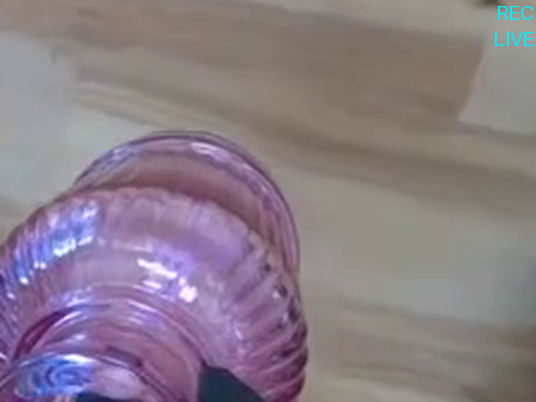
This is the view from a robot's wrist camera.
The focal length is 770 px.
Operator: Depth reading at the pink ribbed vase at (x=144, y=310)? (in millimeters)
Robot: 112
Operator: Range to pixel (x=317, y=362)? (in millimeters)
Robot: 363
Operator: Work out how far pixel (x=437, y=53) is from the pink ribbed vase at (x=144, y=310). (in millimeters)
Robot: 259
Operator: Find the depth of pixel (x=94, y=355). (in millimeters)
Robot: 100
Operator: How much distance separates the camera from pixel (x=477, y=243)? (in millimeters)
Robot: 350
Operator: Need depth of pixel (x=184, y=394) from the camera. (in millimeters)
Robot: 102
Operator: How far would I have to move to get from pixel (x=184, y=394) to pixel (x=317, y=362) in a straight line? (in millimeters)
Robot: 268
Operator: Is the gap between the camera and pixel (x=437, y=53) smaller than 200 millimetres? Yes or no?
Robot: No
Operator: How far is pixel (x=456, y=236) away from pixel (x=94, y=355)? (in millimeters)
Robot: 270
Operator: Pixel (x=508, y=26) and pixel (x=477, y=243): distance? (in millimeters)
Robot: 87
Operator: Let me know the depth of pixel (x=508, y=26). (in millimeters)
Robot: 342
